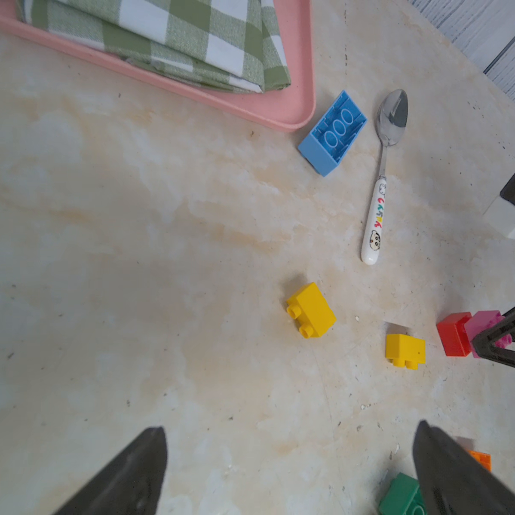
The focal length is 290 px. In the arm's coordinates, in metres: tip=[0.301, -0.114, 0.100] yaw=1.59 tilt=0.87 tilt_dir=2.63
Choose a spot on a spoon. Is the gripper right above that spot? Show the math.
Spoon: pixel (379, 200)
Spot straight below the gripper: (206, 399)
Error right in the image ≈ 0.146 m
Error up in the image ≈ 0.150 m
Image right, in the arm's axes = (cos(yaw), sin(yaw)) = (cos(1.59), sin(1.59)) = (-0.019, 1.000)
Image up, in the arm's axes = (-sin(yaw), cos(yaw)) = (-1.000, -0.019)
Move = error right × image right + error up × image up = 0.146 × (-0.019, 1.000) + 0.150 × (-1.000, -0.019) = (-0.153, 0.143) m
Goal = tip + move = (0.301, -0.114) + (-0.153, 0.143) = (0.148, 0.029) m
Distance to move = √((-0.153)² + 0.143²) = 0.209 m
Lined up (within 0.02 m)? 0.209 ≥ 0.02, so no
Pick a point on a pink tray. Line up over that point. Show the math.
Pink tray: pixel (286, 120)
Spot straight below the gripper: (206, 399)
Error right in the image ≈ 0.051 m
Error up in the image ≈ 0.196 m
Image right, in the arm's axes = (cos(yaw), sin(yaw)) = (cos(1.59), sin(1.59)) = (-0.019, 1.000)
Image up, in the arm's axes = (-sin(yaw), cos(yaw)) = (-1.000, -0.019)
Move = error right × image right + error up × image up = 0.051 × (-0.019, 1.000) + 0.196 × (-1.000, -0.019) = (-0.197, 0.047) m
Goal = tip + move = (0.301, -0.114) + (-0.197, 0.047) = (0.104, -0.067) m
Distance to move = √((-0.197)² + 0.047²) = 0.203 m
Lined up before moving (within 0.02 m)? 0.203 ≥ 0.02, so no
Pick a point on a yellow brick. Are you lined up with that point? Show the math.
Yellow brick: pixel (310, 310)
Spot straight below the gripper: (206, 399)
Error right in the image ≈ 0.065 m
Error up in the image ≈ 0.052 m
Image right, in the arm's axes = (cos(yaw), sin(yaw)) = (cos(1.59), sin(1.59)) = (-0.019, 1.000)
Image up, in the arm's axes = (-sin(yaw), cos(yaw)) = (-1.000, -0.019)
Move = error right × image right + error up × image up = 0.065 × (-0.019, 1.000) + 0.052 × (-1.000, -0.019) = (-0.053, 0.064) m
Goal = tip + move = (0.301, -0.114) + (-0.053, 0.064) = (0.248, -0.050) m
Distance to move = √((-0.053)² + 0.064²) = 0.083 m
Lined up (within 0.02 m)? 0.083 ≥ 0.02, so no
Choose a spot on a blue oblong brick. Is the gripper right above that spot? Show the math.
Blue oblong brick: pixel (332, 133)
Spot straight below the gripper: (206, 399)
Error right in the image ≈ 0.083 m
Error up in the image ≈ 0.184 m
Image right, in the arm's axes = (cos(yaw), sin(yaw)) = (cos(1.59), sin(1.59)) = (-0.019, 1.000)
Image up, in the arm's axes = (-sin(yaw), cos(yaw)) = (-1.000, -0.019)
Move = error right × image right + error up × image up = 0.083 × (-0.019, 1.000) + 0.184 × (-1.000, -0.019) = (-0.186, 0.080) m
Goal = tip + move = (0.301, -0.114) + (-0.186, 0.080) = (0.115, -0.034) m
Distance to move = √((-0.186)² + 0.080²) = 0.202 m
Lined up (within 0.02 m)? 0.202 ≥ 0.02, so no
